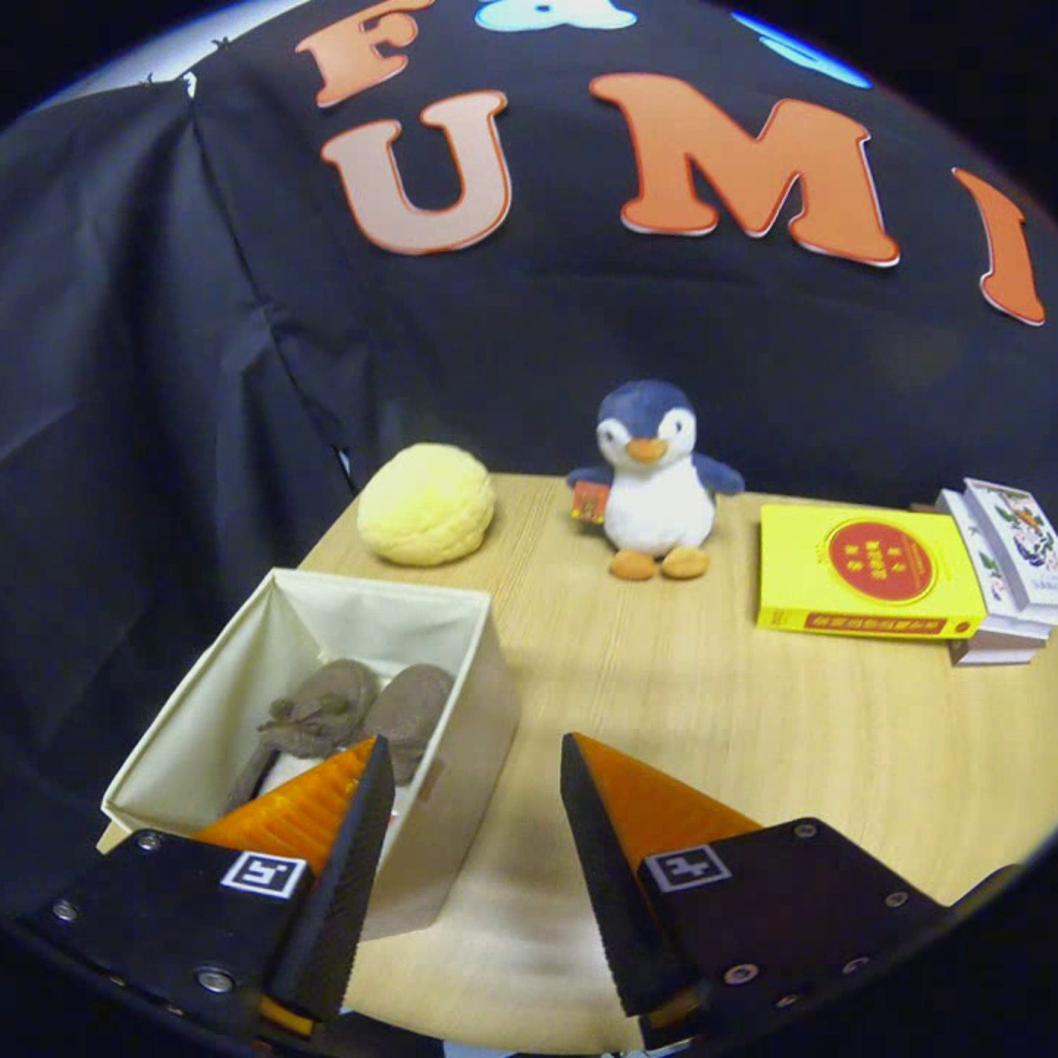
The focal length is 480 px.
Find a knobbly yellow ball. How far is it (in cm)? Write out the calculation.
Position in the image: (425, 506)
Edge pixels: (357, 506), (494, 506)
Span in the image = 494 − 357 = 137 px
Real span ≈ 16.1 cm
Depth = focal length × real span / span in the image = 480 × 16.1 / 137 = 56.4 cm
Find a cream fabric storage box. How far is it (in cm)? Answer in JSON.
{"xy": [463, 691], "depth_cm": 26.5}
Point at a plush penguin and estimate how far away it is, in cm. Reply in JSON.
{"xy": [654, 485], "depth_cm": 46.7}
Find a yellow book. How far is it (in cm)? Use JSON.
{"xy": [869, 569], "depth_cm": 37.9}
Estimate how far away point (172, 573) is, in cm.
81.2
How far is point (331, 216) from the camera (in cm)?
60.3
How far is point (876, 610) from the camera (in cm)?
34.2
